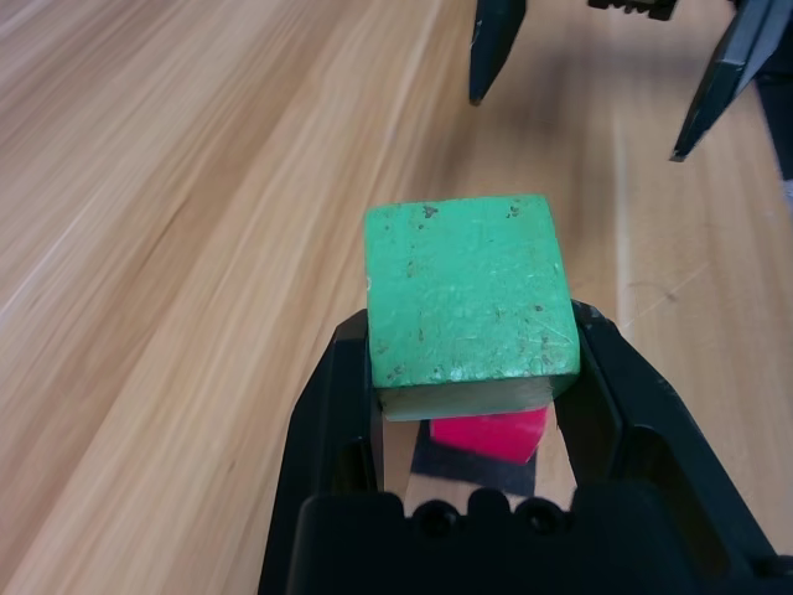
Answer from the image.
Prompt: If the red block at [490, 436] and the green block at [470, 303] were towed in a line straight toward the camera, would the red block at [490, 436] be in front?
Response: no

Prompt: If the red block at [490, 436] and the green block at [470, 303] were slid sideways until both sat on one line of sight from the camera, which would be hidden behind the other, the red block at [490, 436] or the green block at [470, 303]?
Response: the red block

